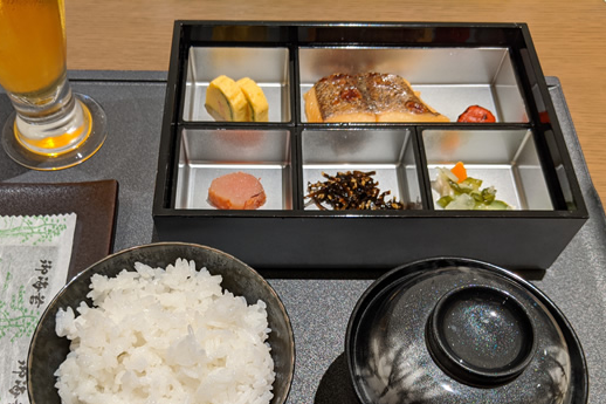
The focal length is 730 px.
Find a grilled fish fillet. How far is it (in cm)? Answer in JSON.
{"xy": [366, 100], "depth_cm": 41.5}
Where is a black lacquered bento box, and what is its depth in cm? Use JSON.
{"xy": [367, 148], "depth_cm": 40.3}
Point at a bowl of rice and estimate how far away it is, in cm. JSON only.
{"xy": [162, 367], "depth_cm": 29.7}
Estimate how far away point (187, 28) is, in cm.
41.3
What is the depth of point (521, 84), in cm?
41.1
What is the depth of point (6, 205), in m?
0.376
